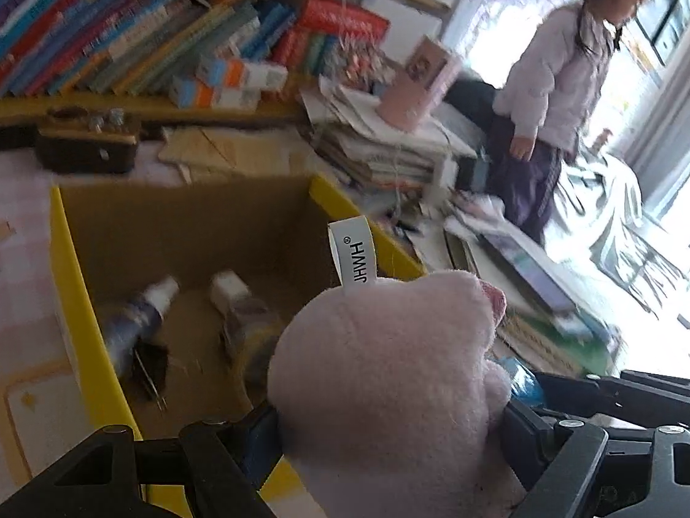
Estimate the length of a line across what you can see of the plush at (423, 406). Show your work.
True size: about 6.3 cm
Edges: (280, 420), (507, 398)
Apparent size = sqrt((507 - 280)^2 + (420 - 398)^2) = 228 px
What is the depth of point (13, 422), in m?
0.218
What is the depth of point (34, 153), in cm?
43.3
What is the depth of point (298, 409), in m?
0.118
